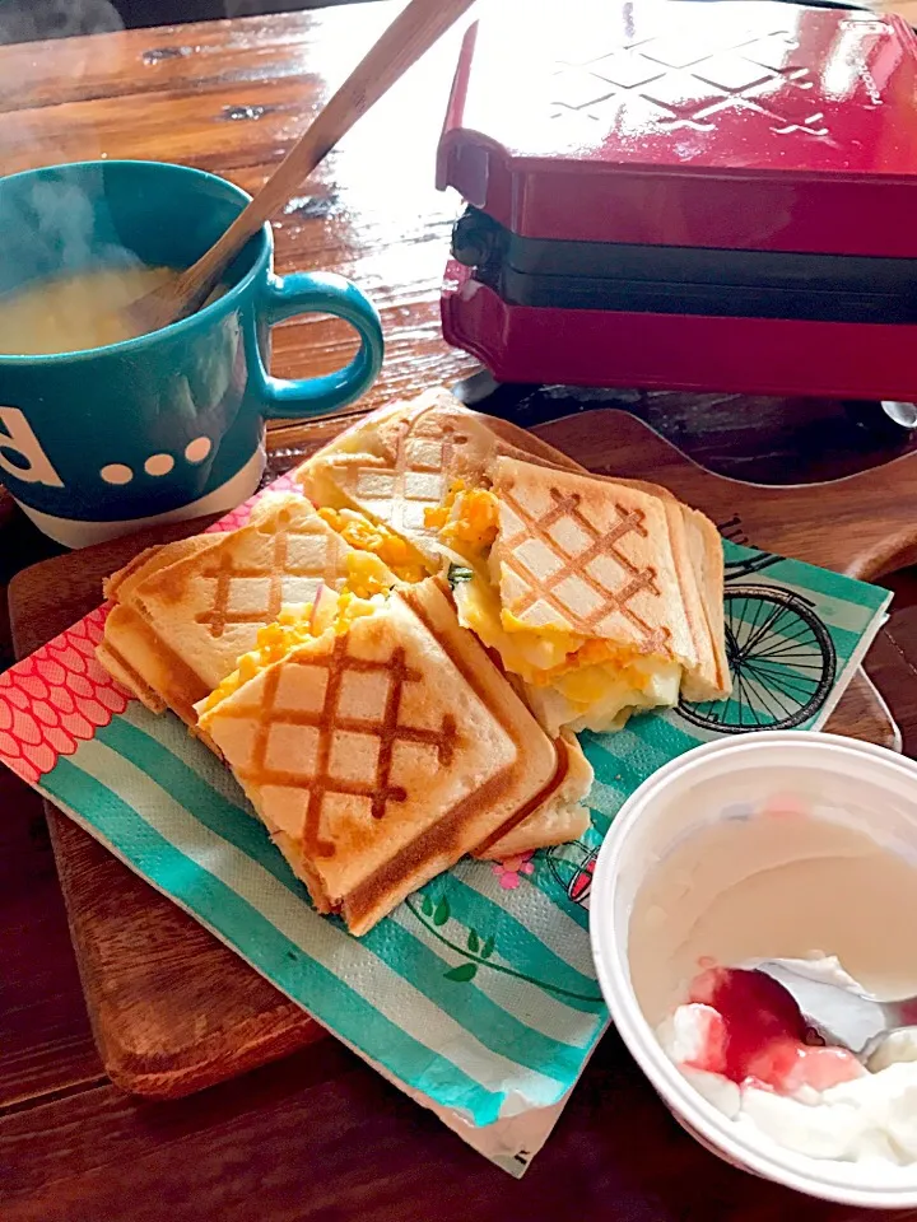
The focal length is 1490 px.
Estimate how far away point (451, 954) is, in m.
0.36
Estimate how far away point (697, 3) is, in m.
0.48
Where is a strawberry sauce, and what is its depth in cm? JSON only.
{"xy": [762, 1035], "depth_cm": 32.5}
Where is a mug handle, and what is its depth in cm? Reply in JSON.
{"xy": [321, 303], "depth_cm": 41.2}
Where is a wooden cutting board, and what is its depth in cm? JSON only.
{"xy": [206, 984], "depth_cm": 35.7}
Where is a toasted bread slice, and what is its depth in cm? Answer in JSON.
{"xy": [383, 752], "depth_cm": 38.0}
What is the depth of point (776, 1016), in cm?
32.8
